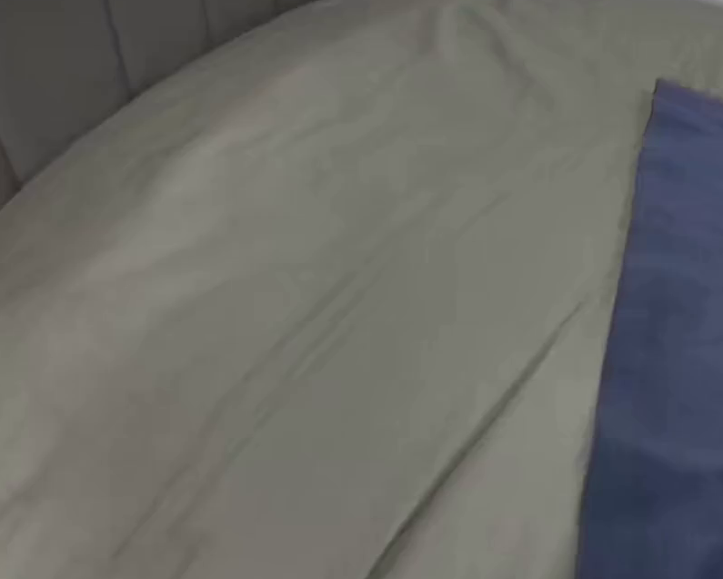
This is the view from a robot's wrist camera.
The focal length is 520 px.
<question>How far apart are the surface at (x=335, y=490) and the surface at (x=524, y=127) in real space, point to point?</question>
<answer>0.254 m</answer>
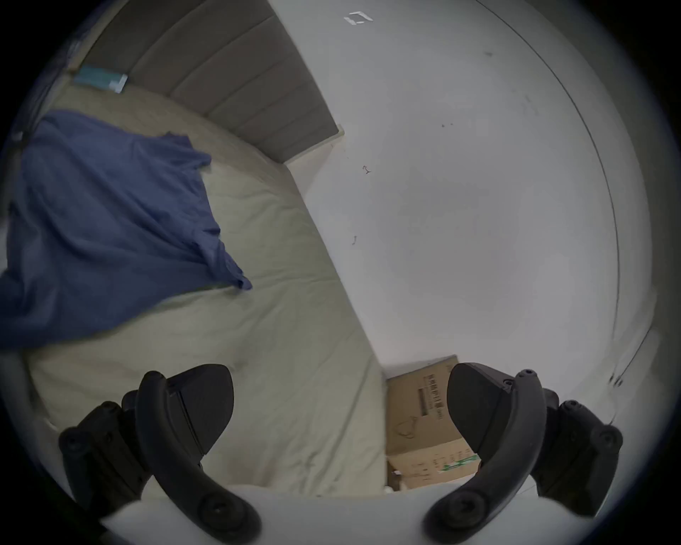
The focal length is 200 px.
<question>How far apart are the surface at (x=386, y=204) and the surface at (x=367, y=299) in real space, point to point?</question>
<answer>0.540 m</answer>
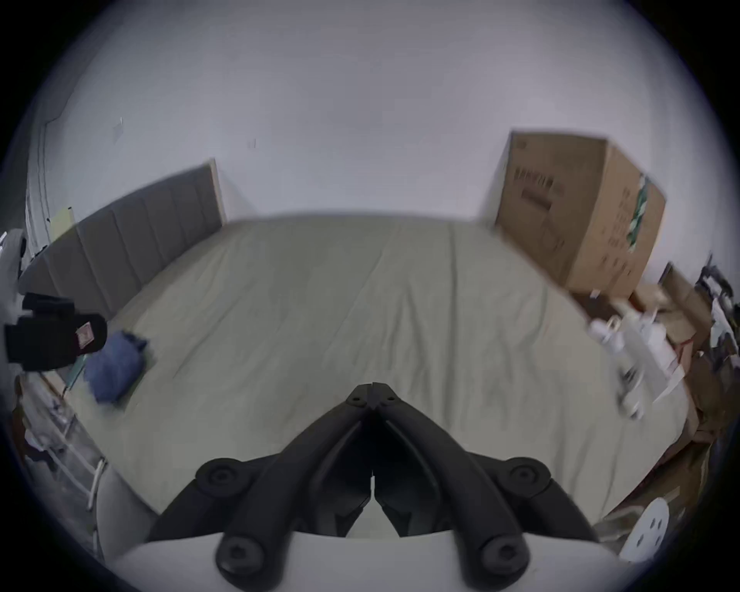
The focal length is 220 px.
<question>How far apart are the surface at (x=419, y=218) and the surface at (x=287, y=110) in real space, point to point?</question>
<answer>0.822 m</answer>
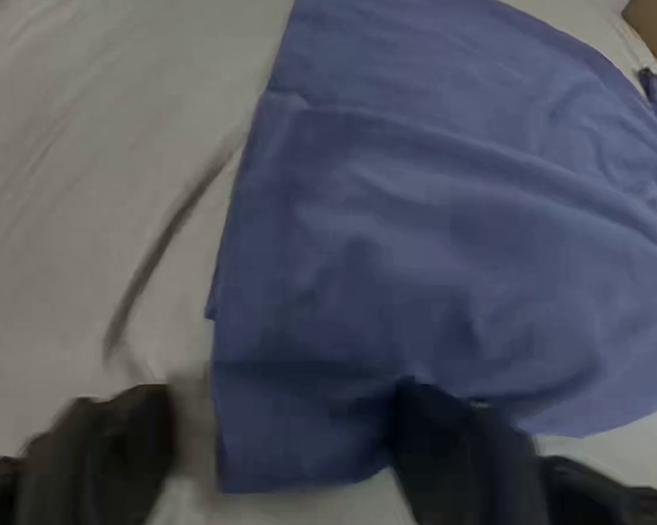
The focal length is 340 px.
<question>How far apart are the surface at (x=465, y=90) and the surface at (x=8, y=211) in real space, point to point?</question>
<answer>0.239 m</answer>
